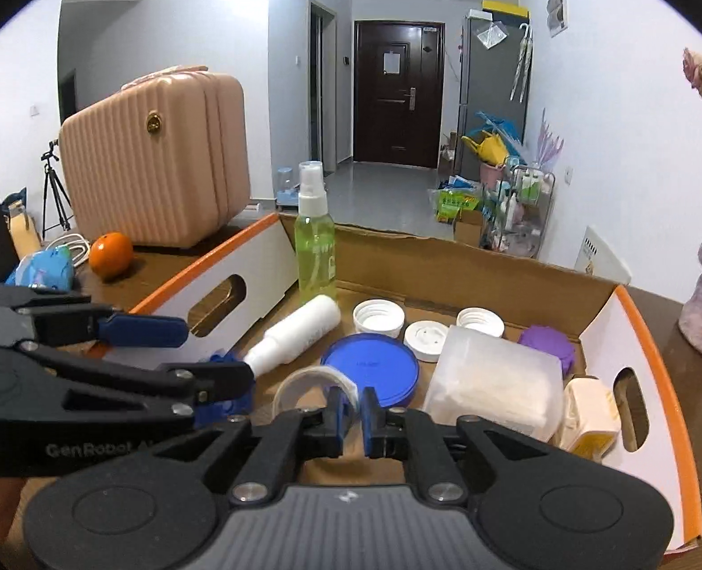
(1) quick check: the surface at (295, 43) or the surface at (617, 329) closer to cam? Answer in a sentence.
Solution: The surface at (617, 329) is the nearer one.
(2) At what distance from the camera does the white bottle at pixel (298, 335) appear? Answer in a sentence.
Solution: That's 23 cm.
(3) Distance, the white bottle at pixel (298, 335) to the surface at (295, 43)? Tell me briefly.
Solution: Estimated: 317 cm.
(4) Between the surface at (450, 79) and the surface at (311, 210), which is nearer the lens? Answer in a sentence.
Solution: Pretty sure it's the surface at (311, 210).
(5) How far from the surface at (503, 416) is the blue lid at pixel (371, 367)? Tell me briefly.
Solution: roughly 9 cm
